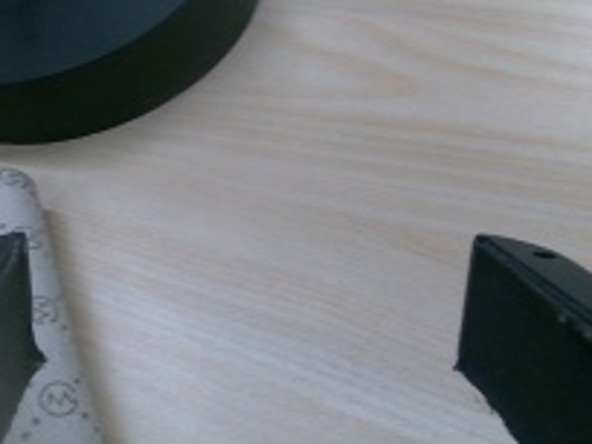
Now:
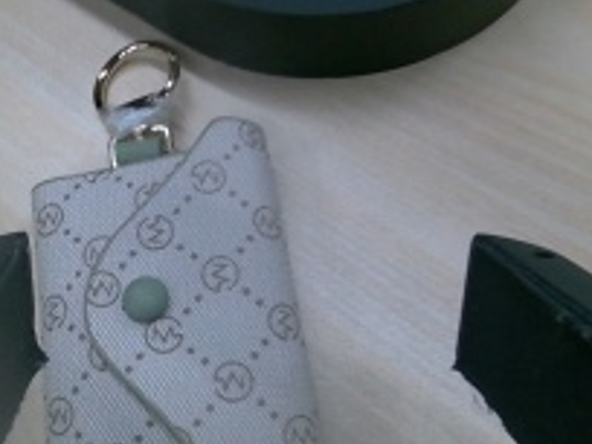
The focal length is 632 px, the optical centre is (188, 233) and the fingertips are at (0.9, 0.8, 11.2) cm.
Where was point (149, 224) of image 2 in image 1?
out of view
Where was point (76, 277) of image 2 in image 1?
out of view
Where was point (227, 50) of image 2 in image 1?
[9, 128]
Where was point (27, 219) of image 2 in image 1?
out of view
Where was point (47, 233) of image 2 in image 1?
out of view
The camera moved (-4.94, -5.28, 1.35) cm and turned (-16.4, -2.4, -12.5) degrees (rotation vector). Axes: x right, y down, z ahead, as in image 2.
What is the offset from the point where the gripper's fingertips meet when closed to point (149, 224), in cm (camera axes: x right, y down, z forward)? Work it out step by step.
Same point in image 1: out of view, so can't triangulate
Depth by eye ~ 14.8 cm
Right of the camera = (x - centre x) * depth / focal length = (149 - 188) * 14.8 / 632 = -0.9 cm
Down from the camera = (y - centre y) * depth / focal length = (224 - 233) * 14.8 / 632 = -0.2 cm
Offset = (right, down, depth) - fingertips = (-0.9, -0.2, 14.8) - (0.9, 0.8, 11.2) = (-1.8, -1.0, 3.6) cm
Between the fingers? no
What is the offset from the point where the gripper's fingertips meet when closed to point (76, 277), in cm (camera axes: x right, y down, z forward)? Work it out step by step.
Same point in image 1: out of view, so can't triangulate
Depth by eye ~ 15.3 cm
Right of the camera = (x - centre x) * depth / focal length = (76 - 188) * 15.3 / 632 = -2.7 cm
Down from the camera = (y - centre y) * depth / focal length = (277 - 233) * 15.3 / 632 = 1.1 cm
Offset = (right, down, depth) - fingertips = (-2.7, 1.1, 15.3) - (0.9, 0.8, 11.2) = (-3.6, 0.3, 4.1) cm
Between the fingers? no
